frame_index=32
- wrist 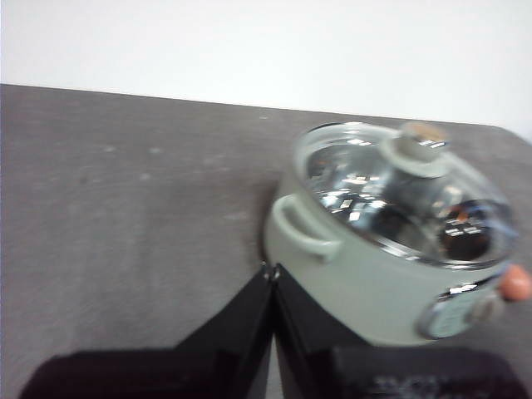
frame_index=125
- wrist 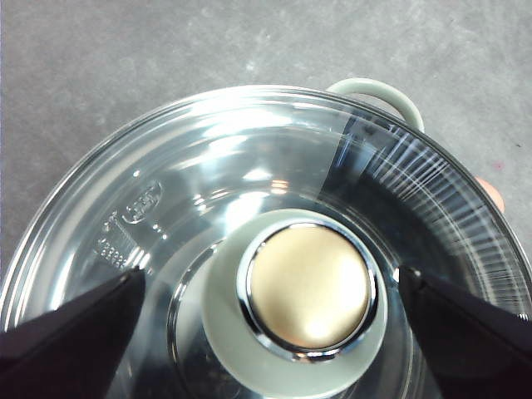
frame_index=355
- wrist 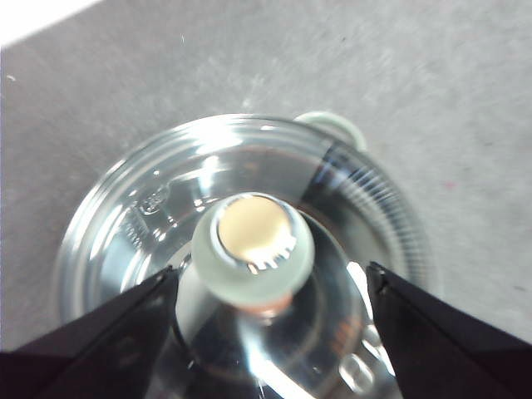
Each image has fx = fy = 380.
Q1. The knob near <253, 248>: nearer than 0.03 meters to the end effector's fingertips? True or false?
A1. false

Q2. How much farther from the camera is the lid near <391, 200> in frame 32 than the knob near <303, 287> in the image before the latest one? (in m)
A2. 0.379 meters

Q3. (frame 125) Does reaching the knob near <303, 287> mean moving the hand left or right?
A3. right

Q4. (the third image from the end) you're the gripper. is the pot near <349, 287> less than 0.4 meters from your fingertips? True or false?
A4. true

